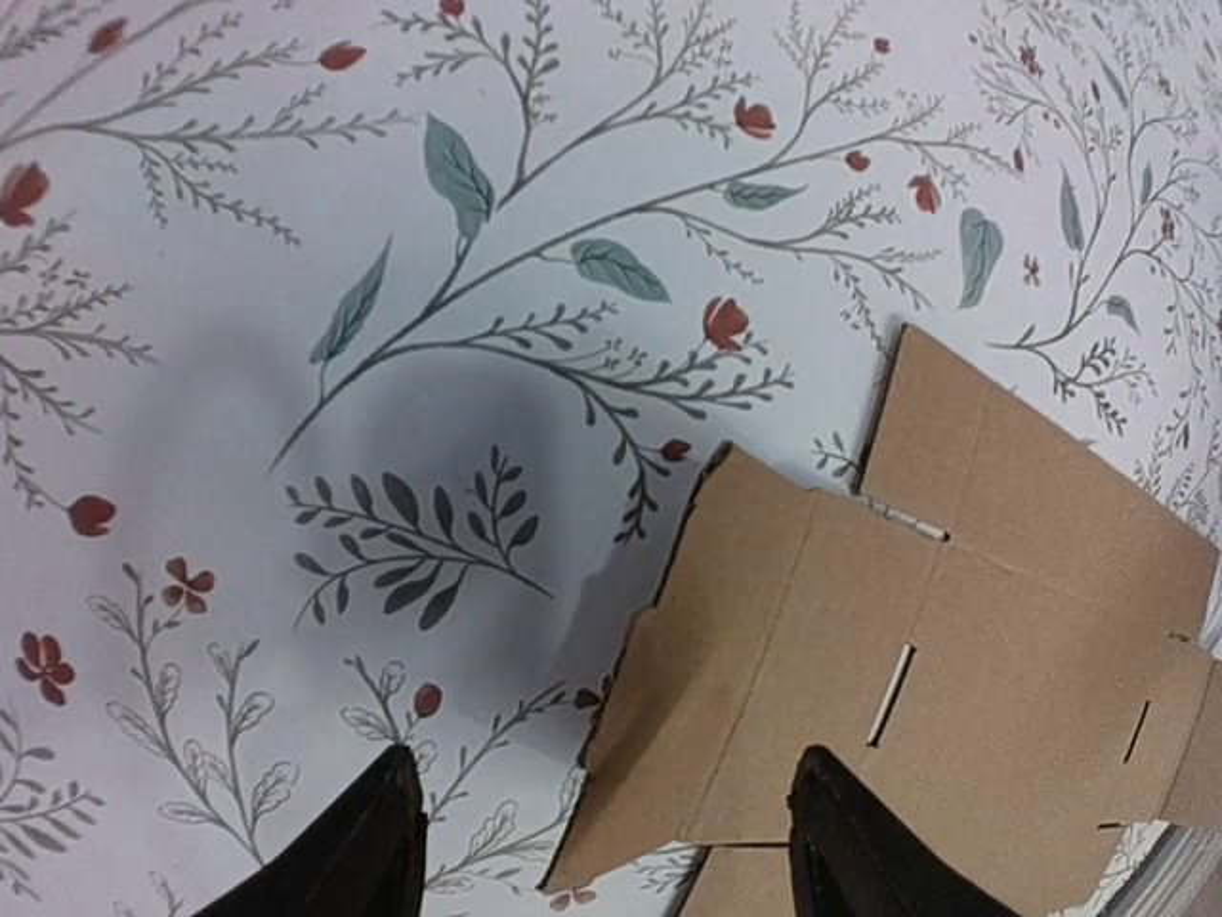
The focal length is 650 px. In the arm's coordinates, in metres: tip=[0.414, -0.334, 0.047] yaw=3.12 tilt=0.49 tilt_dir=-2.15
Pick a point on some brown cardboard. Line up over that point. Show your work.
Brown cardboard: pixel (1054, 717)
Where the gripper would land: (553, 687)
Error right in the picture ≈ 0.184 m
Error up in the picture ≈ -0.047 m
Picture right, in the arm's axes = (cos(yaw), sin(yaw)) = (cos(3.12), sin(3.12)) = (-1.000, 0.022)
Picture up, in the arm's axes = (-sin(yaw), cos(yaw)) = (-0.022, -1.000)
Move = error right · picture right + error up · picture up = 0.184 · (-1.000, 0.022) + (-0.047) · (-0.022, -1.000) = (-0.183, 0.051) m
New position = tip + move = (0.414, -0.334) + (-0.183, 0.051) = (0.231, -0.283) m
Length of the move = √((-0.183)² + 0.051²) = 0.190 m
Lined up to begin with (within 0.02 m)? 0.190 ≥ 0.02, so no
